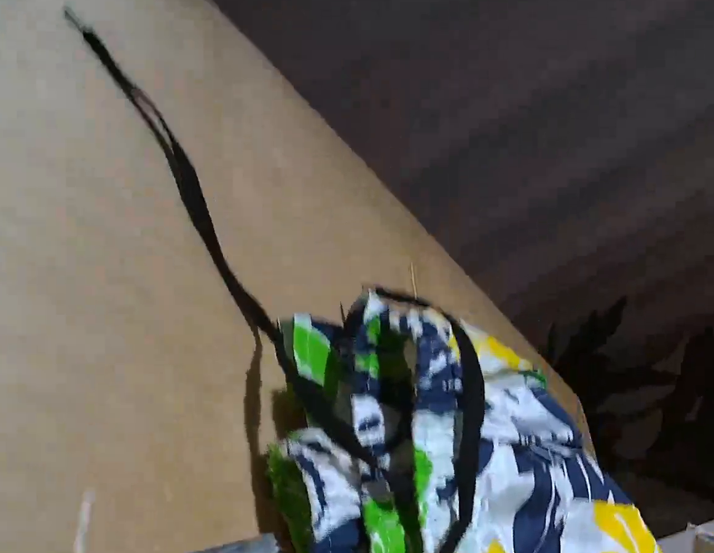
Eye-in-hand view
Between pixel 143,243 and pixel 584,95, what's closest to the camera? pixel 143,243
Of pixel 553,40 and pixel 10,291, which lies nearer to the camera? pixel 10,291
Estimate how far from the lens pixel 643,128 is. roughly 982mm
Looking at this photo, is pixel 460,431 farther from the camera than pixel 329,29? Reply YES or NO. NO
